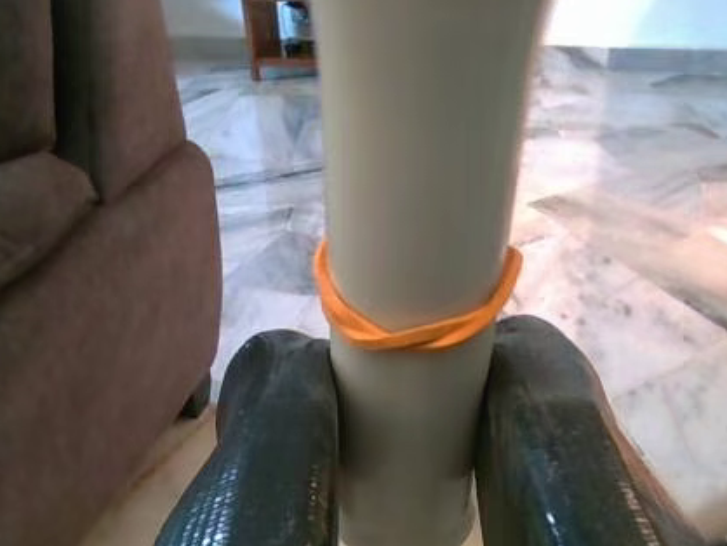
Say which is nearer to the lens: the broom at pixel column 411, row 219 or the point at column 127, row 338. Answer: The broom at pixel column 411, row 219
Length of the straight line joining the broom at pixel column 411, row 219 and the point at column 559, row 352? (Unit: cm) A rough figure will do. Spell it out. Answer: Three centimetres
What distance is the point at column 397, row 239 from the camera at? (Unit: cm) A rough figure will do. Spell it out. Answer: Seven centimetres
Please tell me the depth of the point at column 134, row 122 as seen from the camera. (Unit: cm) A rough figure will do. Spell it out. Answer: Eighty-six centimetres
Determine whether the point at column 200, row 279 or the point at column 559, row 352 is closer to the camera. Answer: The point at column 559, row 352
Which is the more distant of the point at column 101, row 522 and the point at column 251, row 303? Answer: The point at column 251, row 303
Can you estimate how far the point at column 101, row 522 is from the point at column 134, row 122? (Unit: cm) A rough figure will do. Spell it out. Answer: Fifty-seven centimetres
